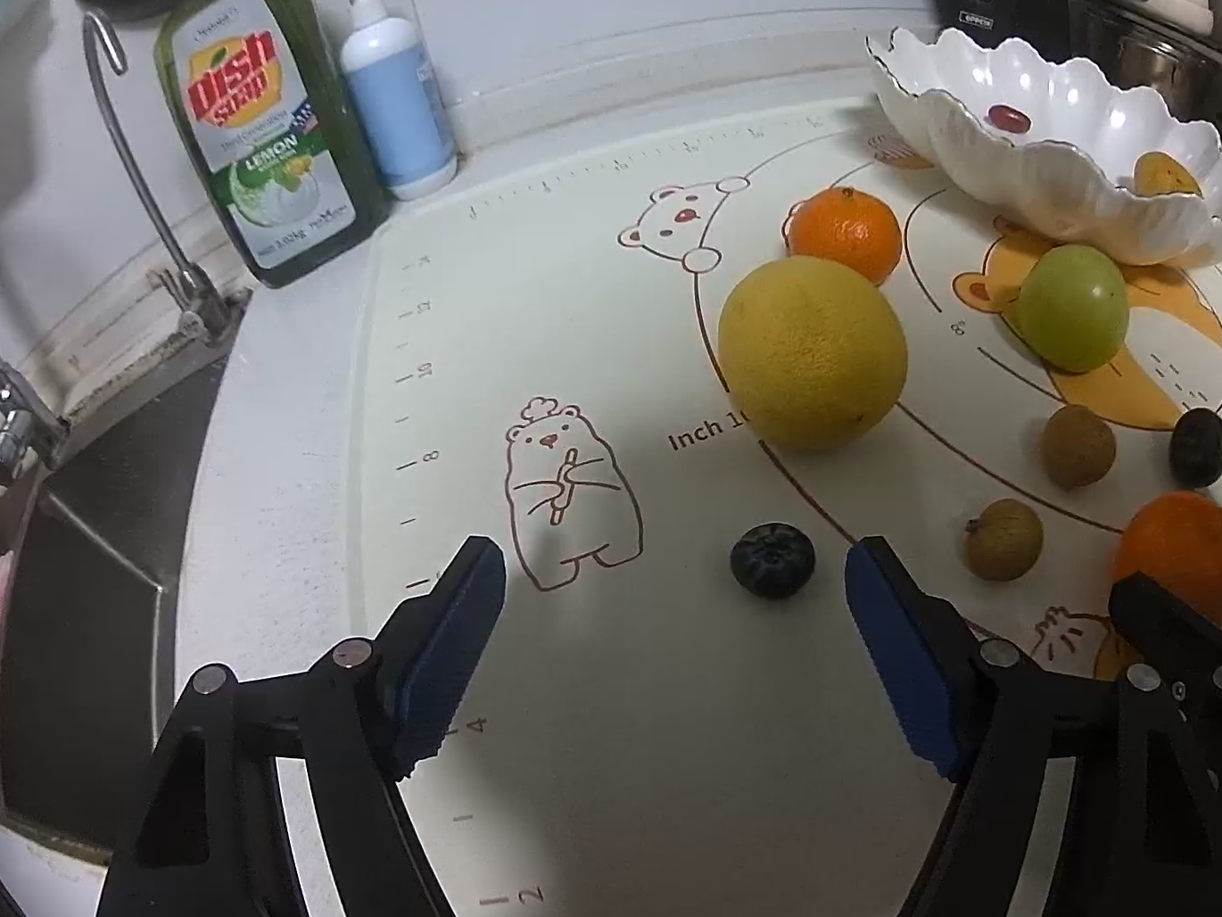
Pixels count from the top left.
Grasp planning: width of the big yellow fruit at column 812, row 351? approximately 5.2 centimetres
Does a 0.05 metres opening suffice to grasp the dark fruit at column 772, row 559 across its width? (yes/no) yes
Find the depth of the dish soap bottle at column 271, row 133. approximately 23.2 centimetres
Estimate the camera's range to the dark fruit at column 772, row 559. approximately 13.3 centimetres
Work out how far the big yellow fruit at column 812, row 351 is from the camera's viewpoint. approximately 13.4 centimetres
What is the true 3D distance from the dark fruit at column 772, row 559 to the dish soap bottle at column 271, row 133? approximately 34.5 centimetres
